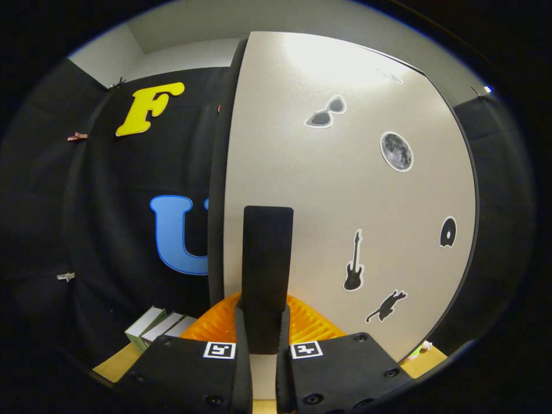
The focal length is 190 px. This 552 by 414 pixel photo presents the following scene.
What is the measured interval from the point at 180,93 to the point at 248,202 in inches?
21.61

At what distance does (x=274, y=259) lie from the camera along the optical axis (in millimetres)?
106

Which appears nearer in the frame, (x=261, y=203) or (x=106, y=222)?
(x=261, y=203)

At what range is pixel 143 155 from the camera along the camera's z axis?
1.320 ft

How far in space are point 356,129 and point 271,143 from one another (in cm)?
8.2

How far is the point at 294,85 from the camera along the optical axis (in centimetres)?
14.6

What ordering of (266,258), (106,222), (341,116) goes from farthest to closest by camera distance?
1. (106,222)
2. (341,116)
3. (266,258)

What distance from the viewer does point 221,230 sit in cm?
13.2

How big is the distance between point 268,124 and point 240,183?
6.3 centimetres

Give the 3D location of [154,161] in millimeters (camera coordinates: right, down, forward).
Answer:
(-325, -144, 406)

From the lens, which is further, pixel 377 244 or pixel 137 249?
pixel 137 249

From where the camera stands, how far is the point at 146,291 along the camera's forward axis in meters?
0.378

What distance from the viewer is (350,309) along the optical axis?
5.35 inches

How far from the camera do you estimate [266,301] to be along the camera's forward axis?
0.343 ft

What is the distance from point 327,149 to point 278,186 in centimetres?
5.5

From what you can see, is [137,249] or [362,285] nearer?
[362,285]

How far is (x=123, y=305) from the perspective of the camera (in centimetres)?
34.0

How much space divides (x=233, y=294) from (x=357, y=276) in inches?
4.13

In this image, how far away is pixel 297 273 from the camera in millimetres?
135

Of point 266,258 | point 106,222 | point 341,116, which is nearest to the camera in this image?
point 266,258

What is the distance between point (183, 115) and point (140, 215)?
337 mm

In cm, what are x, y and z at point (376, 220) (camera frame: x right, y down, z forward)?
(8.6, 1.2, 14.1)

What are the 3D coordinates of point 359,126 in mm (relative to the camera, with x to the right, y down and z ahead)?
(80, -86, 146)
